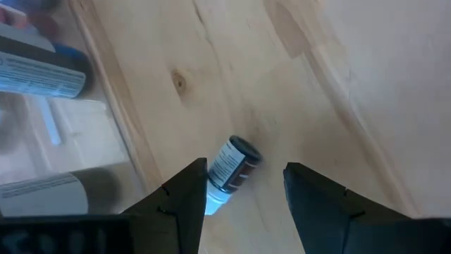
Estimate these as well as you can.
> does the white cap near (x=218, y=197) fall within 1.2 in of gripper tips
yes
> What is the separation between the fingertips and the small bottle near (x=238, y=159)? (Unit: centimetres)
1.0 cm
